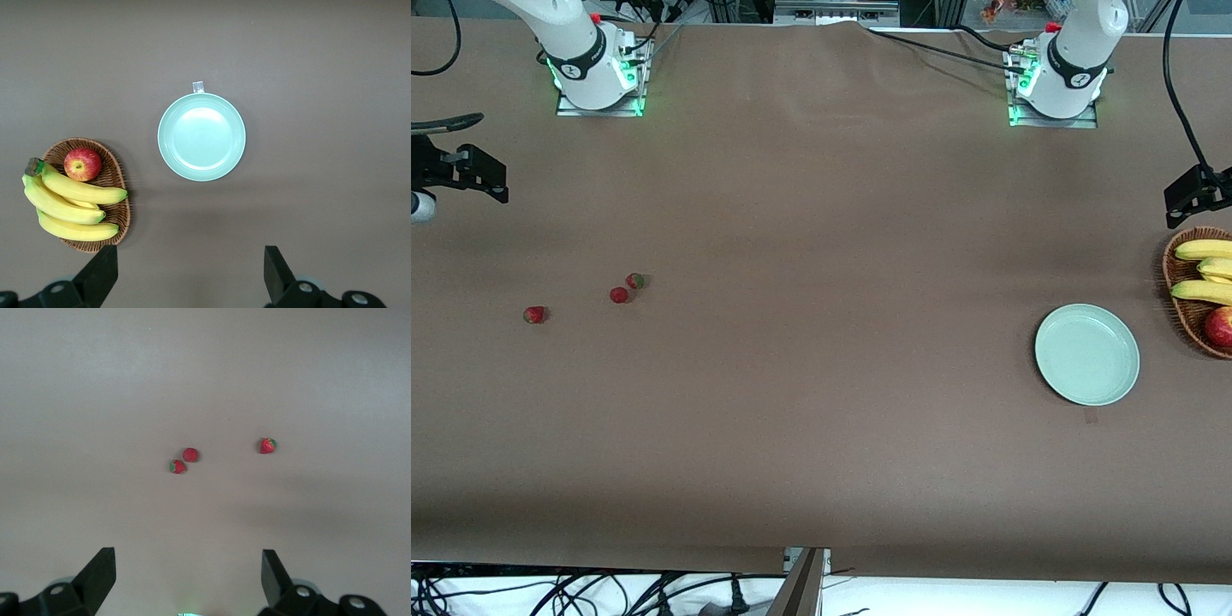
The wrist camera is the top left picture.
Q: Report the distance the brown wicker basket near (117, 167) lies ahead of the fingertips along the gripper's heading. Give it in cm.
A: 40.2
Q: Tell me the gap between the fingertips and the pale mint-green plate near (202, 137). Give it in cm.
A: 42.2
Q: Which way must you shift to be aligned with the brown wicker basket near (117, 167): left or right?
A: left
